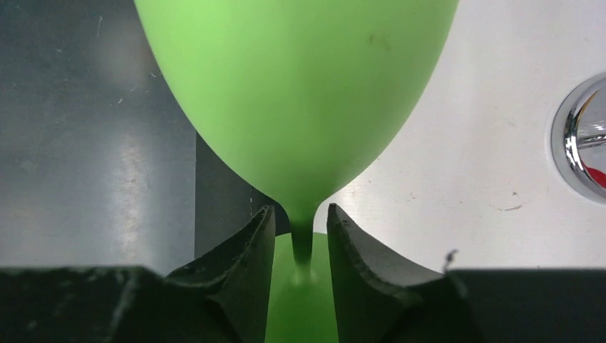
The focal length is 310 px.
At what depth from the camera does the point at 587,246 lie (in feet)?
1.118

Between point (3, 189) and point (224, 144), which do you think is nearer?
point (224, 144)

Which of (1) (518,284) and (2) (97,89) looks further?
(2) (97,89)

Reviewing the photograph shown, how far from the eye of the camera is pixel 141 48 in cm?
36.3

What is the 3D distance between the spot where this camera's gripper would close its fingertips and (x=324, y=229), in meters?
0.211

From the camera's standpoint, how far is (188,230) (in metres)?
0.363

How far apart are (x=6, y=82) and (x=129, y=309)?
496mm

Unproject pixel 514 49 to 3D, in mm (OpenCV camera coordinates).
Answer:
(235, -139, 341)

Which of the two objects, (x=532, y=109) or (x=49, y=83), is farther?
(x=49, y=83)

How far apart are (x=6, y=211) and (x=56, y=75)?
17.8cm

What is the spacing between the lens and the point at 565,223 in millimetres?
341

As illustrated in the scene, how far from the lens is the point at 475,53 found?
34.3 centimetres

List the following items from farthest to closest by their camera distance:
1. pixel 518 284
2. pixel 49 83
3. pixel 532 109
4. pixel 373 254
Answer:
pixel 49 83, pixel 532 109, pixel 373 254, pixel 518 284

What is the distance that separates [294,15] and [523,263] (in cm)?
39.5

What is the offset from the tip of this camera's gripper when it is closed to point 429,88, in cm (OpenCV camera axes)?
(14.4, -11.4, 19.6)

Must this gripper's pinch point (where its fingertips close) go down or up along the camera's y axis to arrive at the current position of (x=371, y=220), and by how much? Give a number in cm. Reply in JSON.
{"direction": "down", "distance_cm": 3.5}

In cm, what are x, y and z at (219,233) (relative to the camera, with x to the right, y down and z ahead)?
(-9.9, 6.9, 36.1)

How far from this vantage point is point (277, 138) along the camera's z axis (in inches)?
3.68

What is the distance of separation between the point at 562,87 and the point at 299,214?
37.9 cm

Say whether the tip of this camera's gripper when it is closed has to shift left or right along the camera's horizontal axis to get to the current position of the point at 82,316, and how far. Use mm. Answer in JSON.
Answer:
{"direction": "left", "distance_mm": 21}

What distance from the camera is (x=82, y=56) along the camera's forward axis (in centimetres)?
36.6

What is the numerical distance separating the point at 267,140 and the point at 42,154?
41.3 centimetres

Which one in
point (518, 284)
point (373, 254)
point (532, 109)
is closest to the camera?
point (518, 284)

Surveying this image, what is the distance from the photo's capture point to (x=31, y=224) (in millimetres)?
373

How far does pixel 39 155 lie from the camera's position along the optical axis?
37.1 centimetres

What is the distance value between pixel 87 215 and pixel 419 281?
0.420 meters

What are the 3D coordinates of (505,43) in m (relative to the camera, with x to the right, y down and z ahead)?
(0.226, -0.146, 0.341)
